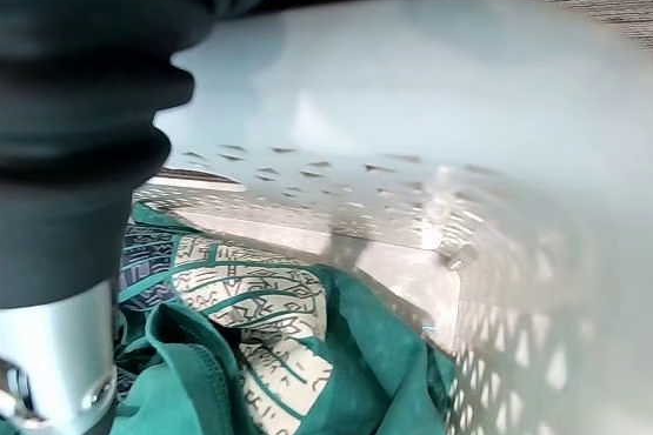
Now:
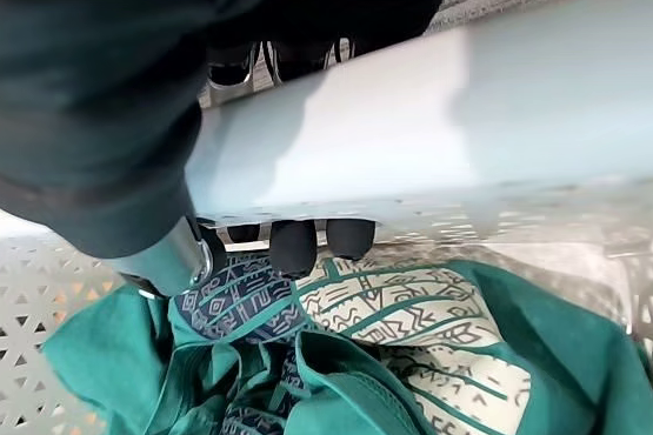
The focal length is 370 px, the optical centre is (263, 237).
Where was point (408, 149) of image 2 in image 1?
out of view
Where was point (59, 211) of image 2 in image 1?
moved
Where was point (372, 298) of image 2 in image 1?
moved
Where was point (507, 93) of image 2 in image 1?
out of view
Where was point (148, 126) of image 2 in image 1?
on the gripper
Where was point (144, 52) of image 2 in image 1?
on the gripper
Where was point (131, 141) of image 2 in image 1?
on the gripper
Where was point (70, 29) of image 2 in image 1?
on the gripper
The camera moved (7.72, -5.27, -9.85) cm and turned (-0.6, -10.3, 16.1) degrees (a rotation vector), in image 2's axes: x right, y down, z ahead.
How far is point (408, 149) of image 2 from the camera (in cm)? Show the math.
Same point in image 1: out of view, so can't triangulate
Depth ~ 6.1 cm
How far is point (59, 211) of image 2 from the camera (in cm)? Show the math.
Same point in image 1: it moved, so can't triangulate
Depth ~ 5.9 cm
